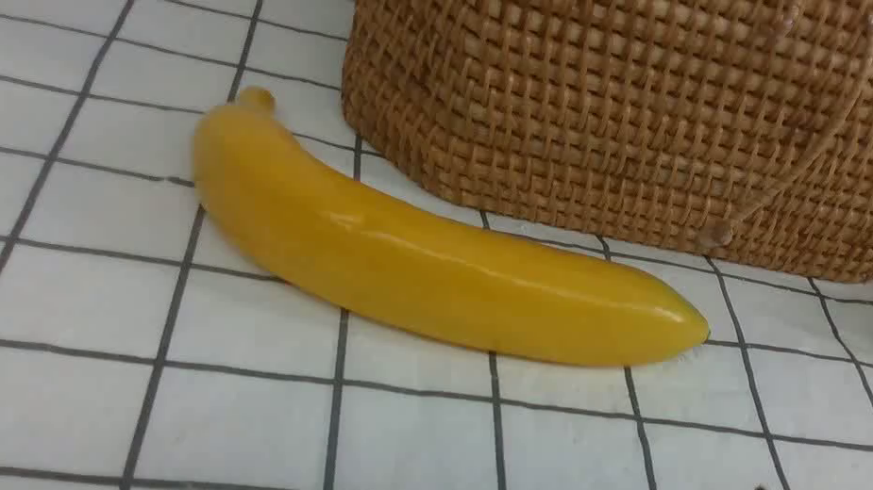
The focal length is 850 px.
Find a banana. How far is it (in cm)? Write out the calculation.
Location: (478, 288)
Opposite edges: (192, 145), (644, 363)
Size in pixels = sqrt((644 - 192)**2 + (363 - 145)**2) = 502 px
Actual size ~ 15.8 cm
Distance = focal length * actual size / size in pixels = 850 * 15.8 / 502 = 26.8 cm
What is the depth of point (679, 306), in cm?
27.8
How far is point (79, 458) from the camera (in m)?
0.206
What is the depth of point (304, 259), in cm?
25.1
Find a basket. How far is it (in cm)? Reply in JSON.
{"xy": [759, 133], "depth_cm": 30.4}
